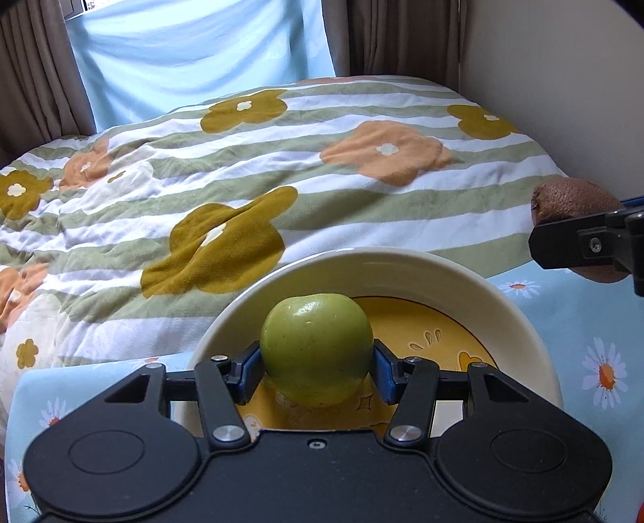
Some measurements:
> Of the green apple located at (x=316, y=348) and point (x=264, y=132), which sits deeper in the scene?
point (x=264, y=132)
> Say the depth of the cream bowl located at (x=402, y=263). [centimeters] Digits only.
17.5
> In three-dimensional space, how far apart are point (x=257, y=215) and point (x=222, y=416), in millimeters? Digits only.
450
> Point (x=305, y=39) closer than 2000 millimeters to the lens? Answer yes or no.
yes
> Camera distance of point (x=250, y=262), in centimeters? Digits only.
45.6
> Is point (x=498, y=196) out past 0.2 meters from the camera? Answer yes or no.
yes
